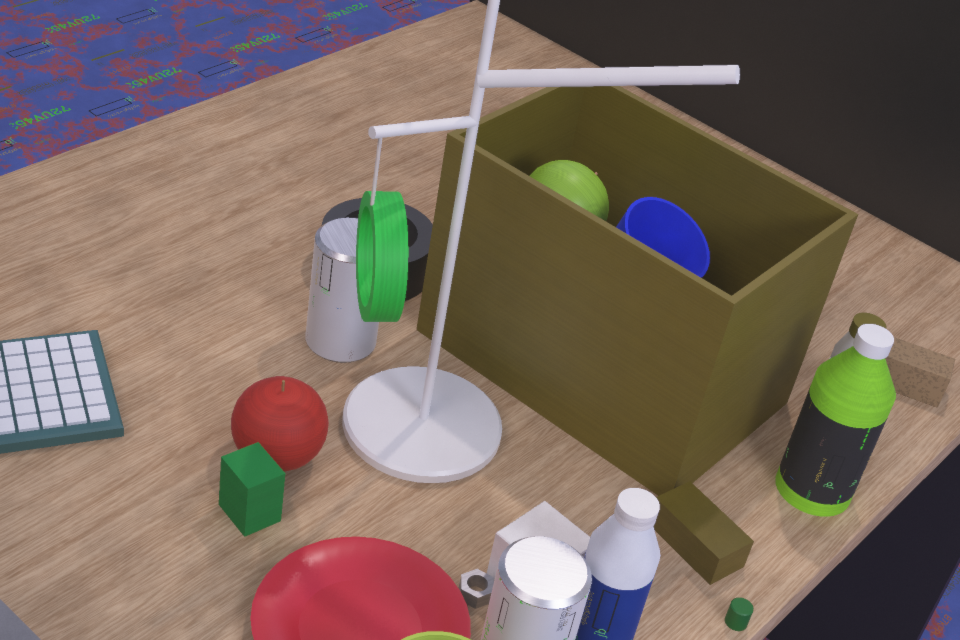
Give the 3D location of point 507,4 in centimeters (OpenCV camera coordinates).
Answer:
(3.6, -41.8, 191.7)

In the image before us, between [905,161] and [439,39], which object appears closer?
[905,161]

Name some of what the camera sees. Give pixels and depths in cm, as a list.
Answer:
- bottle [621,568]: 102.9 cm
- box [919,372]: 139.3 cm

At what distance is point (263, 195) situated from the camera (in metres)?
1.518

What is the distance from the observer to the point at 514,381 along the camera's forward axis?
1.318 metres

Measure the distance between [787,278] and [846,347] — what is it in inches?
6.03

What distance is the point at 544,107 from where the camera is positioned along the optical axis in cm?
133.8

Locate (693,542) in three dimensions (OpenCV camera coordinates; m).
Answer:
(0.175, 0.182, 1.183)

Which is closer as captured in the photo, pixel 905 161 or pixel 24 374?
pixel 24 374

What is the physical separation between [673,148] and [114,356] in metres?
0.542

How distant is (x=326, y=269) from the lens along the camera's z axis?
1.265 m

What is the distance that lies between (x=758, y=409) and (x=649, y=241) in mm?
183

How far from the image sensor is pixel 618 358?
1.219 meters

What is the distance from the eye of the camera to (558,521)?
44.60 inches

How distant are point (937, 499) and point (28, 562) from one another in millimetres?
1124

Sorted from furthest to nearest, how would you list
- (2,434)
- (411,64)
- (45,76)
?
(45,76) → (411,64) → (2,434)

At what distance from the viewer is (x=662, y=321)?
117.0 cm

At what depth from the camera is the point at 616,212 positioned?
141.5cm
